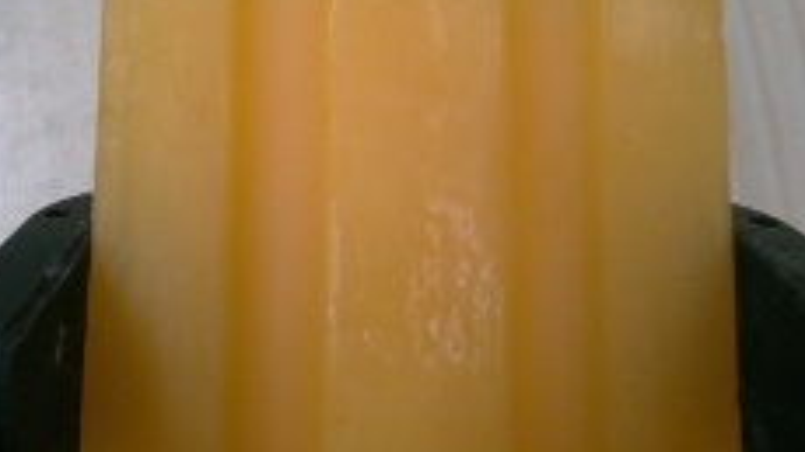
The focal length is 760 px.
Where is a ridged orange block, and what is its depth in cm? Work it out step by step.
Position in the image: (411, 348)
Opposite edges: (96, 234), (729, 234)
Apparent span = 729 − 96 = 633 px
True span ≈ 6.6 cm
Depth = focal length × true span ÷ apparent span = 760 × 6.6 ÷ 633 = 7.9 cm
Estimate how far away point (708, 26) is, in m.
0.082
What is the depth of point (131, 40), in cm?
8.1
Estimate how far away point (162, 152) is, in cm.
8.0
